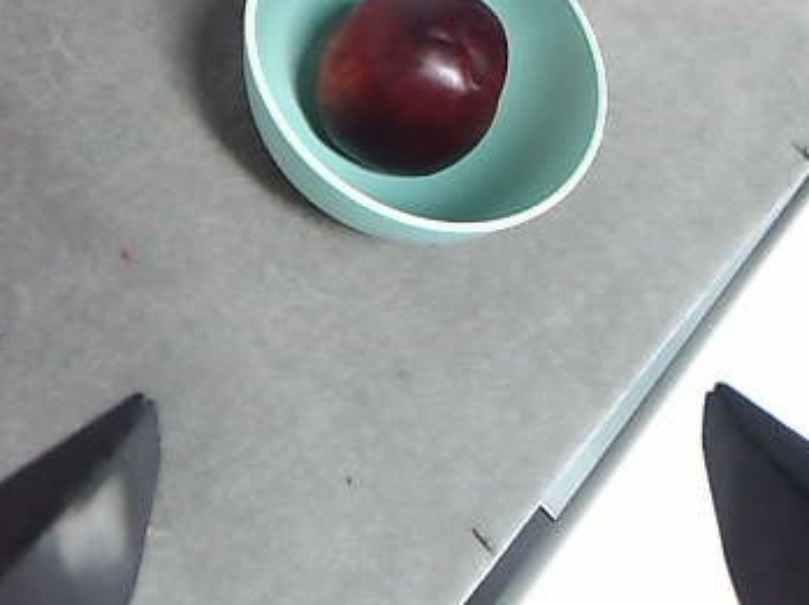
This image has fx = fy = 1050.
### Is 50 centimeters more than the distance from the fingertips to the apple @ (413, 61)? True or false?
True

